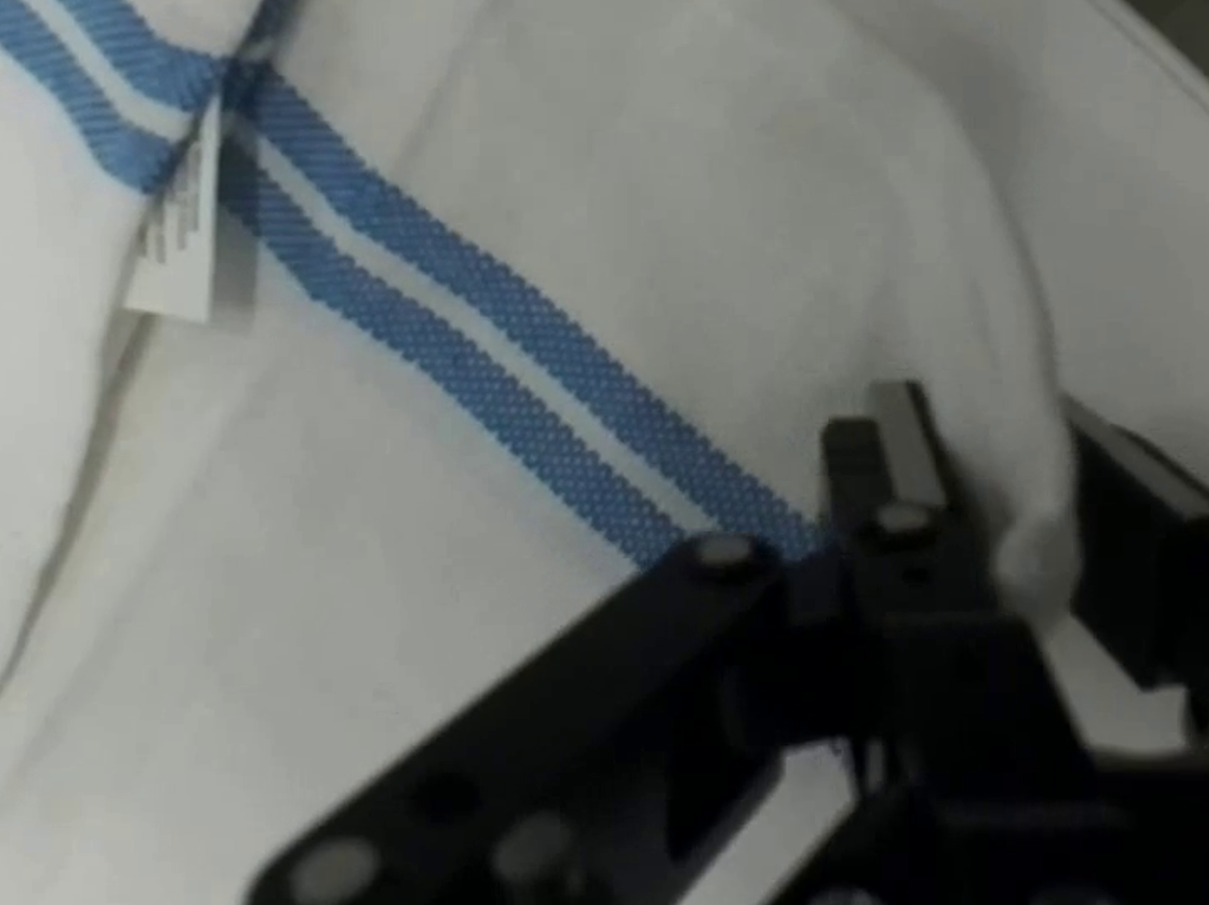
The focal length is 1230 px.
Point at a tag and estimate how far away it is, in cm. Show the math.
Location: (185, 250)
Edges: (164, 318), (196, 127)
Size in the image = sqrt((196 - 164)**2 + (318 - 127)**2) = 194 px
Actual size ~ 3.2 cm
Distance = focal length * actual size / size in the image = 1230 * 3.2 / 194 = 20.3 cm
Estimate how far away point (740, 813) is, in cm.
11.9
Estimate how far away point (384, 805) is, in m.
0.088
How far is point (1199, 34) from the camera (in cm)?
87.2
